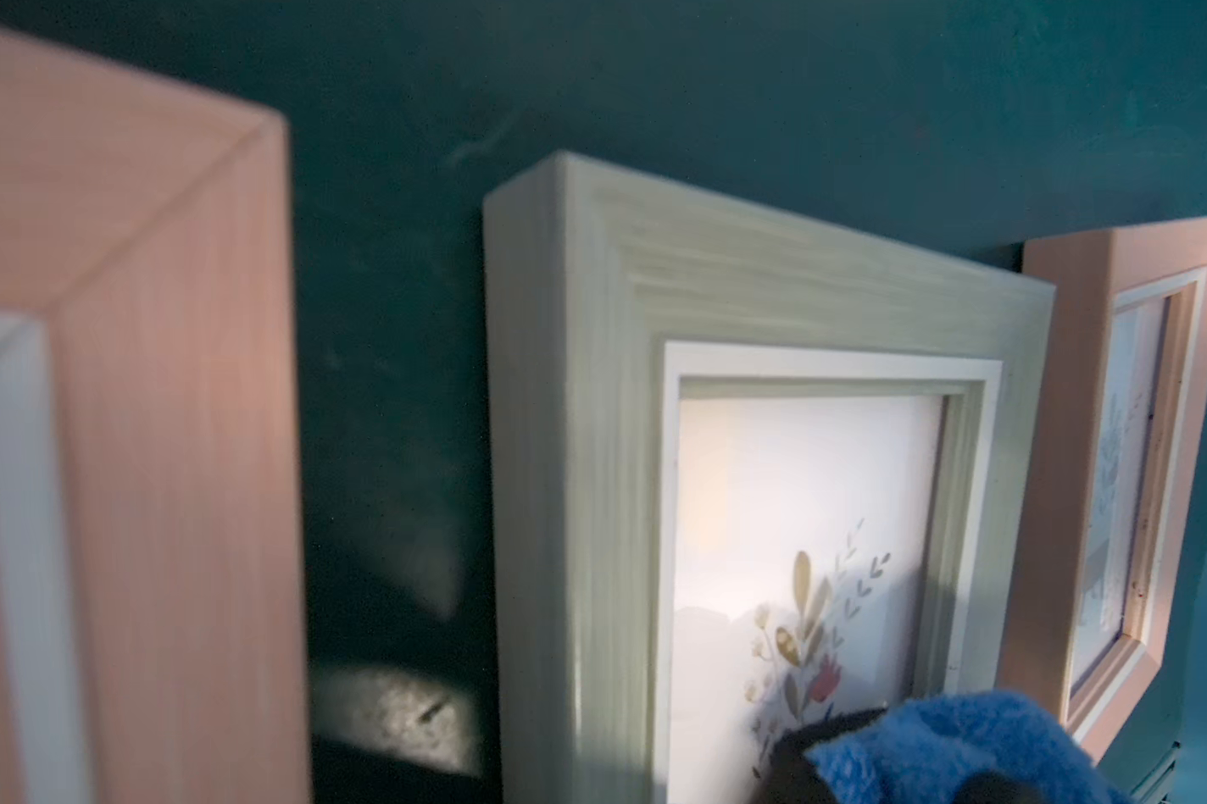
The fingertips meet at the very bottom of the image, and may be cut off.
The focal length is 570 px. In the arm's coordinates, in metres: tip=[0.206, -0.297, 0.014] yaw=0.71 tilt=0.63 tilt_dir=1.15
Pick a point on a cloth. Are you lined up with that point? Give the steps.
Cloth: pixel (948, 775)
Where the gripper would land if it went straight down: (583, 794)
Offset right in the image ~ 0.061 m
Offset up in the image ~ -0.003 m
Image right, in the arm's axes = (cos(yaw), sin(yaw)) = (cos(0.71), sin(0.71)) = (0.758, 0.652)
Image up, in the arm's axes = (-sin(yaw), cos(yaw)) = (-0.652, 0.758)
Move = offset right * image right + offset up * image up = 0.061 * (0.758, 0.652) + (-0.003) * (-0.652, 0.758) = (0.048, 0.037) m
New position = tip + move = (0.206, -0.297) + (0.048, 0.037) = (0.254, -0.260) m
Distance to move = sqrt(0.048**2 + 0.037**2) = 0.061 m
Lined up (within 0.02 m)? 0.061 >= 0.02, so no
